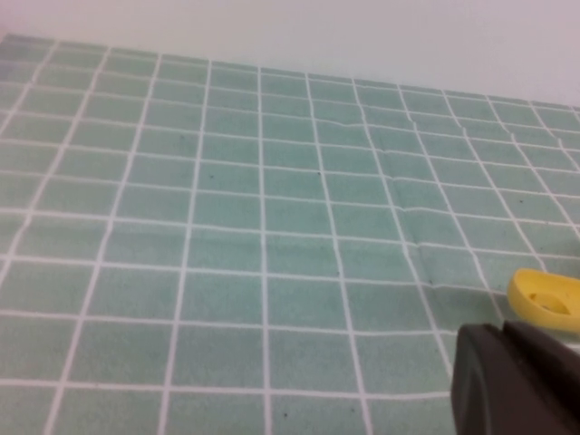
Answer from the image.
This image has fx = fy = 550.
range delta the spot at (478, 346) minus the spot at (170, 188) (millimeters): -290
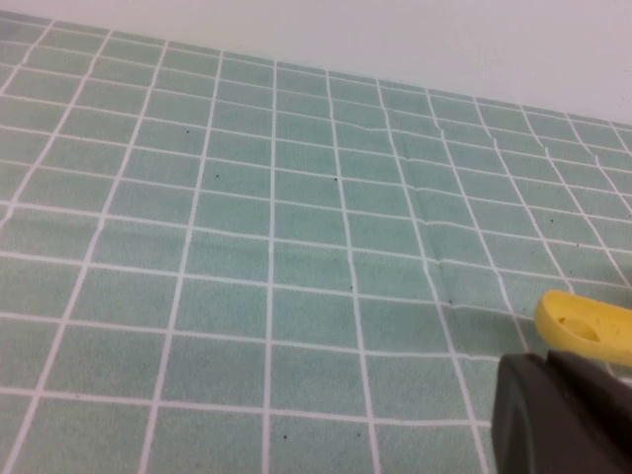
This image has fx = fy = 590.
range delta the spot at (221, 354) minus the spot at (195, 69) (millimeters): -229
